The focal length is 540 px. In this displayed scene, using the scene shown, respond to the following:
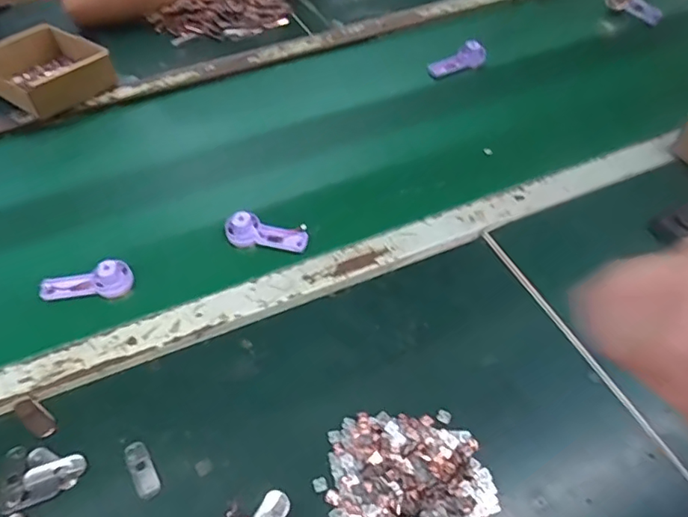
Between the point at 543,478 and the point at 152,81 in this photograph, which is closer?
the point at 543,478

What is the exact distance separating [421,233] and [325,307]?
146 millimetres

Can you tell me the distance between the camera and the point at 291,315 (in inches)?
21.59

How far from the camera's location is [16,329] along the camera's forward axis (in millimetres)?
904

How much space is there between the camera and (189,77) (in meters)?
0.821

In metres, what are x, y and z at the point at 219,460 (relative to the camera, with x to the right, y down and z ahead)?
(-0.106, 0.172, 0.460)

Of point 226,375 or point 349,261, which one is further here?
point 349,261

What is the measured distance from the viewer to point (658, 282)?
201 millimetres

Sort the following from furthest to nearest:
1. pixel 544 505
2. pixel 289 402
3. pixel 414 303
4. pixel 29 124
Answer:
pixel 29 124
pixel 414 303
pixel 289 402
pixel 544 505

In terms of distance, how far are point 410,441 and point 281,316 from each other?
17.6cm

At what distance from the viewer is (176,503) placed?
44.0cm

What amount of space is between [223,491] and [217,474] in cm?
1.5

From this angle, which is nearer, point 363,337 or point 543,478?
point 543,478

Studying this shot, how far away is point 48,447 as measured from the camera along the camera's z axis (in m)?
0.462

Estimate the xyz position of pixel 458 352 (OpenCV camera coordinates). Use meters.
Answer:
(0.110, 0.091, 0.527)

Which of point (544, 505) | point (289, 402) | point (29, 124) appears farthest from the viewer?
point (29, 124)

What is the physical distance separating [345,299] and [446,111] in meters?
0.493

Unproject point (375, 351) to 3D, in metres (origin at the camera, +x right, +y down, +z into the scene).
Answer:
(0.030, 0.089, 0.521)

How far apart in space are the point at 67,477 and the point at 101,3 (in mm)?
751

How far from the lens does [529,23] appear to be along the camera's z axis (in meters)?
1.011

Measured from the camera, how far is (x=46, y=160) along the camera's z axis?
0.852 metres

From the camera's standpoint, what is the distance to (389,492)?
437mm

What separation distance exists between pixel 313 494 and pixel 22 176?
71.9 cm
